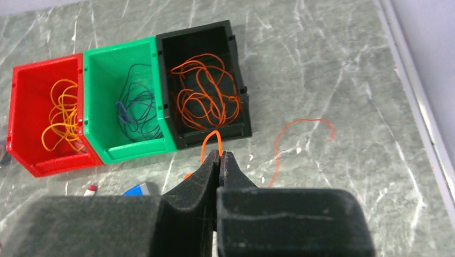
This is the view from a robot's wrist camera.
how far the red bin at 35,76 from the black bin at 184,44 25.8 centimetres
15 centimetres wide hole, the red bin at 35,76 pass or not Yep
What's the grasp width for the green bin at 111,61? 12.0 centimetres
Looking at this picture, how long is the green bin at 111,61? 18.3 centimetres
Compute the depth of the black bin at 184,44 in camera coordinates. 38.6 centimetres
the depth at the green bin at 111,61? 39.3 centimetres
